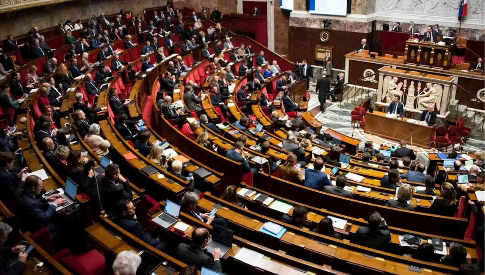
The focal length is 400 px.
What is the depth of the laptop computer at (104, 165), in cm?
543.4
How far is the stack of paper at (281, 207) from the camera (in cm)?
515.6
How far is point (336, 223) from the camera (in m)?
4.83
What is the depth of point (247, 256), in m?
3.96
